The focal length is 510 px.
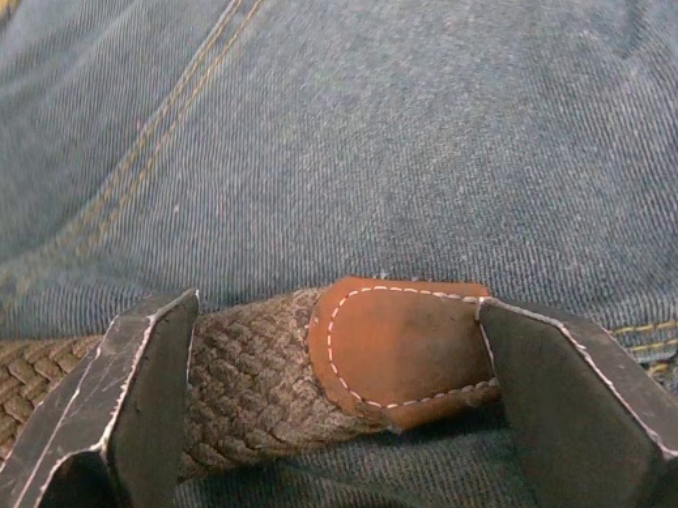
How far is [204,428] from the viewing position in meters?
0.095

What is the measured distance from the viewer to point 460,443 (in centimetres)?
10.2

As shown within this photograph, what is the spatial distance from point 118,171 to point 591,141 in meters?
0.122

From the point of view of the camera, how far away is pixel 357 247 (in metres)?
0.121

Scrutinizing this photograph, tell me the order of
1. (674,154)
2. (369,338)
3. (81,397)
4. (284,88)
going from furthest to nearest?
(284,88)
(674,154)
(369,338)
(81,397)

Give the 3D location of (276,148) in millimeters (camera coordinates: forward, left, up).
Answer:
(136, 17, 28)

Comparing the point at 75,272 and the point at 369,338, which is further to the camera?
the point at 75,272

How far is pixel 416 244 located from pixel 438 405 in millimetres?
37

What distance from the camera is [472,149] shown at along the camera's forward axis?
0.128 m

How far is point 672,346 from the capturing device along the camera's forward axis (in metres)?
0.105

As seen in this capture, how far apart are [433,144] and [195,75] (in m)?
0.073

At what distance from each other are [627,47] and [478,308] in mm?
84

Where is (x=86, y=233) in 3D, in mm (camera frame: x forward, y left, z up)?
(130, 66, 5)

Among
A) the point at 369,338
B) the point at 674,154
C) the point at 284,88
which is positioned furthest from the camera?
the point at 284,88

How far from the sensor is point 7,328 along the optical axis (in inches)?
4.58

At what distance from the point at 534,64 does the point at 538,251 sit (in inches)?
2.15

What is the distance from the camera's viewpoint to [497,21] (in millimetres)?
144

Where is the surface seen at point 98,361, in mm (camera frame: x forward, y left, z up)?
(69, 33, -15)

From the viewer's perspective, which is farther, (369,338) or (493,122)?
(493,122)

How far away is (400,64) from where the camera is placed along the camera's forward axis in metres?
0.142

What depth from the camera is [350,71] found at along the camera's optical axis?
0.469 ft

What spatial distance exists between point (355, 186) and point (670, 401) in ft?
0.263

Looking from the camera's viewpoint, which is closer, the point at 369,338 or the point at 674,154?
the point at 369,338
